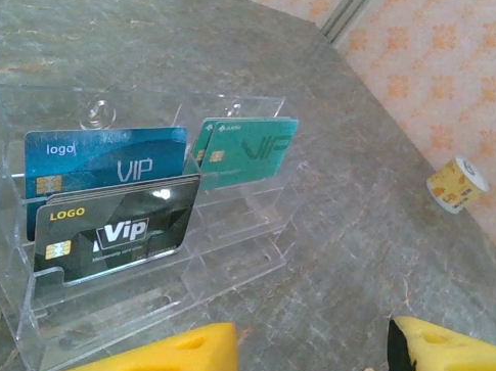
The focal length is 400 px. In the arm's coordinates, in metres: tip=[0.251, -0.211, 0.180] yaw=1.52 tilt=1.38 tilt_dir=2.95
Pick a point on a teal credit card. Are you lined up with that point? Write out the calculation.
Teal credit card: pixel (245, 149)
Where the gripper would land if lowered vertically: below the picture
Offset right in the picture ≈ 0.004 m
Offset up in the picture ≈ 0.190 m
Picture right, in the arm's axes = (cos(yaw), sin(yaw)) = (cos(1.52), sin(1.52)) = (0.051, 0.999)
Picture up, in the arm's axes = (-sin(yaw), cos(yaw)) = (-0.999, 0.051)
Move = offset right · picture right + offset up · picture up = 0.004 · (0.051, 0.999) + 0.190 · (-0.999, 0.051) = (-0.190, 0.014) m
Target = tip + move = (0.251, -0.211) + (-0.190, 0.014) = (0.061, -0.197) m
Length of the move = √((-0.190)² + 0.014²) = 0.191 m
Lined up (within 0.02 m)? 0.191 ≥ 0.02, so no
